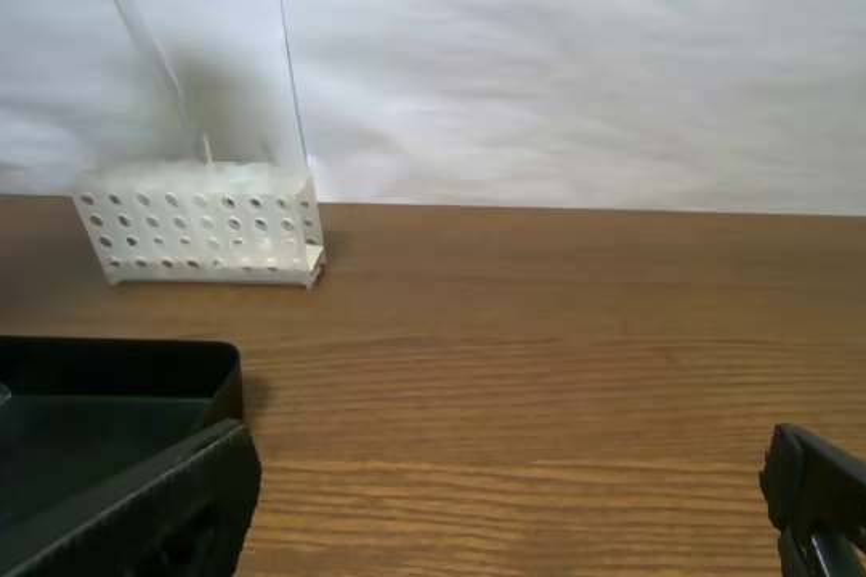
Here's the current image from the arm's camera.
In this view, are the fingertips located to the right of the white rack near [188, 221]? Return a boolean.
true
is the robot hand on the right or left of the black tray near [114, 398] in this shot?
right
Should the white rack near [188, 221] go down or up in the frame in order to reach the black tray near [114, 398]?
down
